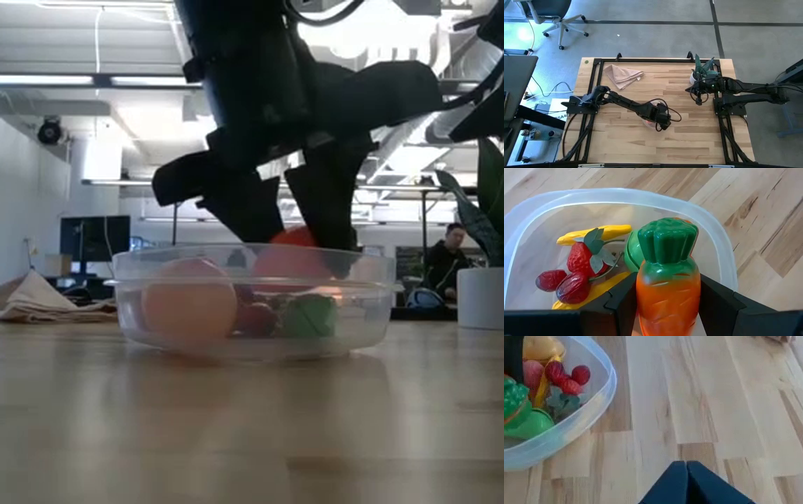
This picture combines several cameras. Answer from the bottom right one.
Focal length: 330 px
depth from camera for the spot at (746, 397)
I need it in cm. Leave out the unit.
37.3

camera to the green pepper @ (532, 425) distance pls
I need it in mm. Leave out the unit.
298

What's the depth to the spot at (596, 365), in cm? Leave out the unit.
34.4

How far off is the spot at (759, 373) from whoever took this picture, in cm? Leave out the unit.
39.8

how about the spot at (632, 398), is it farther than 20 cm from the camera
Yep

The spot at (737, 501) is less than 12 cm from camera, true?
Yep

